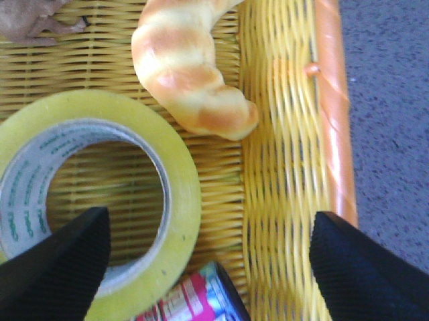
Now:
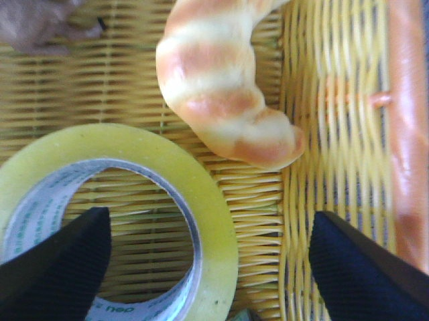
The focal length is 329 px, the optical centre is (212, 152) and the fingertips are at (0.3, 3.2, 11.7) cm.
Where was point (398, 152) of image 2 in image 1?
[326, 109]
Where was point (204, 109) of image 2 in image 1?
[171, 83]
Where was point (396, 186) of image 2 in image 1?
[326, 138]
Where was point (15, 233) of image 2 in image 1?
[9, 186]
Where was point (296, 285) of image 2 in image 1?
[257, 242]
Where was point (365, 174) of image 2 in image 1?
[305, 134]
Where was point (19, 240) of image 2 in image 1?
[12, 195]
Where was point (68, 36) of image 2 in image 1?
[55, 30]
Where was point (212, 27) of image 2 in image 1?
[177, 14]
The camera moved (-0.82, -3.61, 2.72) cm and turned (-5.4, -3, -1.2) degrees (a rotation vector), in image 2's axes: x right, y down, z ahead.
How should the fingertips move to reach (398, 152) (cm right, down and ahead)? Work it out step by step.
Match in image 1: (326, 109)
Lens distortion: small
Without the rotation = (326, 109) rotated by (5.4, 3, 1.2) degrees = (349, 78)
Parallax in y = 78 - 152 = -74 px
Pixels from centre = 78 - 152 = -74 px
Depth = (focal length * move down - pixels from centre * move ahead) / parallax = (329 * (-3.61) - (-74) * 2.72) / (-74) = (-1187.69 - (-201.28)) / (-74) = -986.41 / (-74) = 13.3 cm
Right of the camera = (x - centre x) * depth / focal length = (398 - 212) * 13.3 / 329 = 7.5 cm
Down from the camera = (y - centre y) * depth / focal length = (152 - 152) * 13.3 / 329 = 0.0 cm
Offset = (right, down, depth) - fingertips = (7.5, 0.0, 13.3) - (0.3, 3.2, 11.7) = (7.2, -3.2, 1.6) cm
If I closed now, would that point be between the fingertips? no
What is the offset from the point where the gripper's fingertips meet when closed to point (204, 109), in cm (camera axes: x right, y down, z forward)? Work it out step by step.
Match in image 1: (171, 83)
Lens distortion: small
Without the rotation = (171, 83) rotated by (5.4, 3, 1.2) degrees = (189, 50)
Parallax in y = 50 - 109 = -59 px
Pixels from centre = 50 - 152 = -102 px
Depth = (focal length * move down - pixels from centre * move ahead) / parallax = (329 * (-3.61) - (-102) * 2.72) / (-59) = (-1187.69 - (-277.44)) / (-59) = -910.25 / (-59) = 15.4 cm
Right of the camera = (x - centre x) * depth / focal length = (204 - 212) * 15.4 / 329 = -0.4 cm
Down from the camera = (y - centre y) * depth / focal length = (109 - 152) * 15.4 / 329 = -2.0 cm
Offset = (right, down, depth) - fingertips = (-0.4, -2.0, 15.4) - (0.3, 3.2, 11.7) = (-0.7, -5.2, 3.7) cm
If I closed now, would that point be between the fingertips? no
